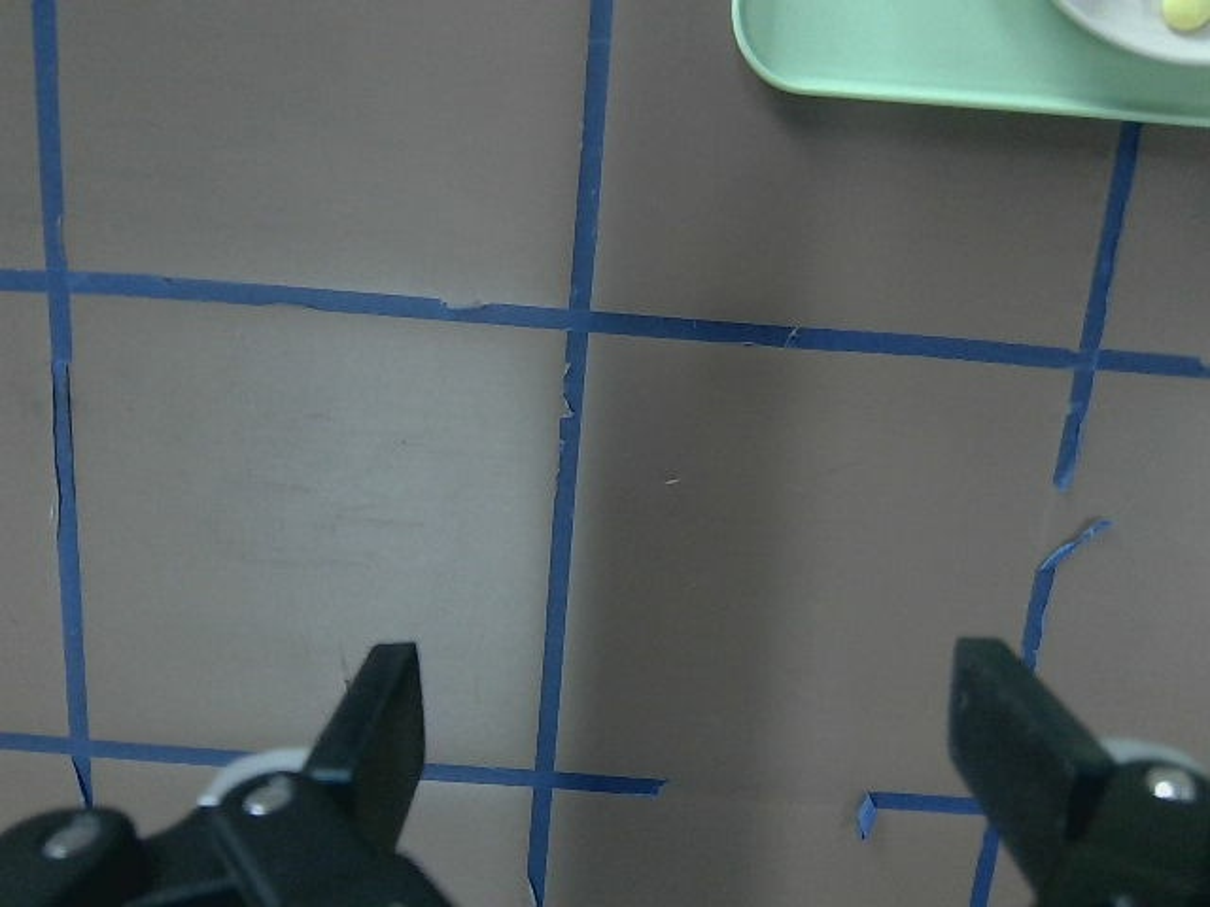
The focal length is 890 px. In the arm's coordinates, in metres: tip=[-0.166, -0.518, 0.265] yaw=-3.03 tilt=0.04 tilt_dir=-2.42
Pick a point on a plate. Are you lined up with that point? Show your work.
Plate: pixel (1154, 38)
Where the gripper would land: (641, 430)
Error right in the picture: about 0.222 m
Error up in the picture: about 0.167 m
Picture right, in the arm's axes = (cos(yaw), sin(yaw)) = (cos(-3.03), sin(-3.03)) = (-0.994, -0.111)
Picture up, in the arm's axes = (-sin(yaw), cos(yaw)) = (0.111, -0.994)
Move = error right * picture right + error up * picture up = 0.222 * (-0.994, -0.111) + 0.167 * (0.111, -0.994) = (-0.202, -0.191) m
New position = tip + move = (-0.166, -0.518) + (-0.202, -0.191) = (-0.368, -0.709) m
Distance to move = sqrt((-0.202)^2 + (-0.191)^2) = 0.278 m
Lined up (within 0.02 m)? 0.278 >= 0.02, so no
